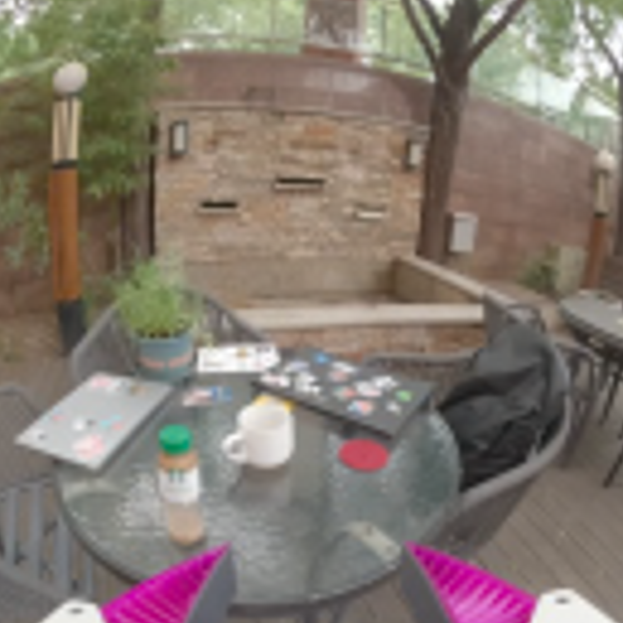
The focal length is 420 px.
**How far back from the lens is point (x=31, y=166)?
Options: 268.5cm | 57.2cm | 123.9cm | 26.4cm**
268.5cm

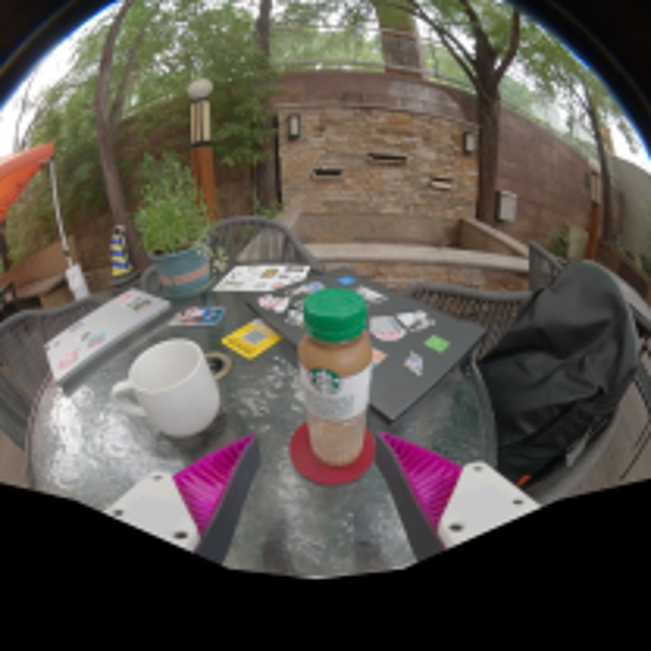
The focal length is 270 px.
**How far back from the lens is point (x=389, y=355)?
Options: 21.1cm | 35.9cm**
35.9cm

